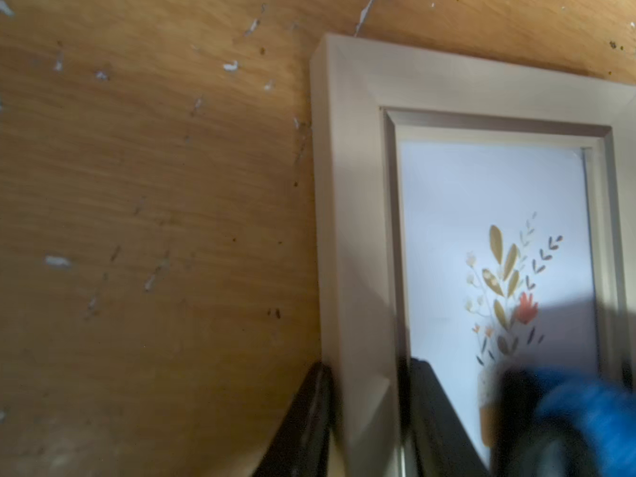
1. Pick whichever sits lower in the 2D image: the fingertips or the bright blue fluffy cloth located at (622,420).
the bright blue fluffy cloth located at (622,420)
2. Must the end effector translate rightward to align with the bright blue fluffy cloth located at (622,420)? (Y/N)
Y
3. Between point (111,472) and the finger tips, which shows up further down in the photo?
point (111,472)
